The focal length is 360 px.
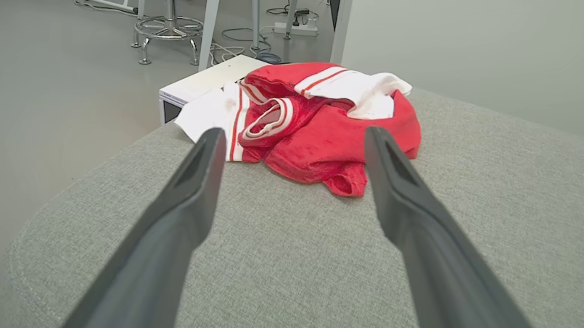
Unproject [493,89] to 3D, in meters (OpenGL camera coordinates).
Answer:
(0.403, 0.150, -0.702)

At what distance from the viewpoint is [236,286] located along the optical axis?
253 millimetres

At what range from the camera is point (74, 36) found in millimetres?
1508

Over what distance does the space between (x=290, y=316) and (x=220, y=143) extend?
17.8 centimetres

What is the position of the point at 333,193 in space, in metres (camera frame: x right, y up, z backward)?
(0.036, -0.025, -0.318)

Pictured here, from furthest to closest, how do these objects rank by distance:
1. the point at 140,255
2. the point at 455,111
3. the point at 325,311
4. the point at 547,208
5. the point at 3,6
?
the point at 3,6
the point at 455,111
the point at 547,208
the point at 325,311
the point at 140,255

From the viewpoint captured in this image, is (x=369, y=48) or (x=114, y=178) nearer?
(x=114, y=178)

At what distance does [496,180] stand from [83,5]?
2.278 meters

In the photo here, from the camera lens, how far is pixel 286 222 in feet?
0.959

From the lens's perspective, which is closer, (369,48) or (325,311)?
(325,311)

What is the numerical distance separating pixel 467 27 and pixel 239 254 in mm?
643

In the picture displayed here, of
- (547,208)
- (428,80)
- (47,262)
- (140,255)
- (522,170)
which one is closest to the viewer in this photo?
(140,255)

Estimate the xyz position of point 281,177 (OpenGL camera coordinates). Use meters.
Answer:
(-0.010, -0.011, -0.329)

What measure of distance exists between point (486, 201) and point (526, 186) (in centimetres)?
5.6

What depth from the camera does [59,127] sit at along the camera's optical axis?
97.5 centimetres

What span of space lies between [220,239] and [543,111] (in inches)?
26.96

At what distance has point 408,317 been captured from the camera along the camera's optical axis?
24.4 cm

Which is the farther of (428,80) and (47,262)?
(428,80)

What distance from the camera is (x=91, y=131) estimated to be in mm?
973

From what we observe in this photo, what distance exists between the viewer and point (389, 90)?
0.408 meters

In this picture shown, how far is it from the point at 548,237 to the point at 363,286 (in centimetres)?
16.4

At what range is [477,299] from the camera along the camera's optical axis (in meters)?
0.063

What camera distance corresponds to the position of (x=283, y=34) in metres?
1.782
